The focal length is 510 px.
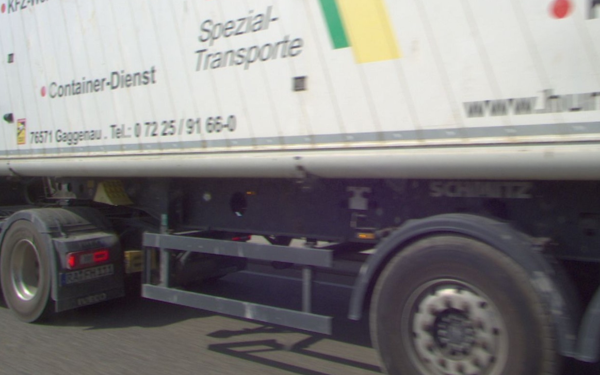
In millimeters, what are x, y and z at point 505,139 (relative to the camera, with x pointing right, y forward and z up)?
(1012, 2382, 227)

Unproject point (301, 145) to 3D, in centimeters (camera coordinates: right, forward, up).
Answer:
(1, 326, 26)

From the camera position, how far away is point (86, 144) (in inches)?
189

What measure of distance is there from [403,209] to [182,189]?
8.49 ft

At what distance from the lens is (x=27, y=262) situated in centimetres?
553

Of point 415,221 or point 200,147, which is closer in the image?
point 415,221

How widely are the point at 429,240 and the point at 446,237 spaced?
16 centimetres

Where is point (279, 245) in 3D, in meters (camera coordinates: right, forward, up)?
(-0.15, 4.12, -0.44)

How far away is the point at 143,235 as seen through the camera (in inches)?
196

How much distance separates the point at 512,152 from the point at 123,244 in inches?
135

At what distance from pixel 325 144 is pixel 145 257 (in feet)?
7.68

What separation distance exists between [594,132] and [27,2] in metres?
5.46

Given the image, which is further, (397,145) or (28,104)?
(28,104)

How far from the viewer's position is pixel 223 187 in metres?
4.48

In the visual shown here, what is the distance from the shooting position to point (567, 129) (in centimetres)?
216

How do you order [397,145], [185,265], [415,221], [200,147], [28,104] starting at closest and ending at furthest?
[397,145], [415,221], [200,147], [185,265], [28,104]

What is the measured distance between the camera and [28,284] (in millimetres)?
5477

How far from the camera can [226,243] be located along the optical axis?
425 centimetres

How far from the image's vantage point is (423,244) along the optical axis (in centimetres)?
322

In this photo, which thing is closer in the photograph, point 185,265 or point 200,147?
point 200,147

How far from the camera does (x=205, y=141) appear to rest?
3745 millimetres

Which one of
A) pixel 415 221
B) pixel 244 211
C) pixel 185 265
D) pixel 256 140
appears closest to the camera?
pixel 415 221

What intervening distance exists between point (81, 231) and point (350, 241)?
262 centimetres
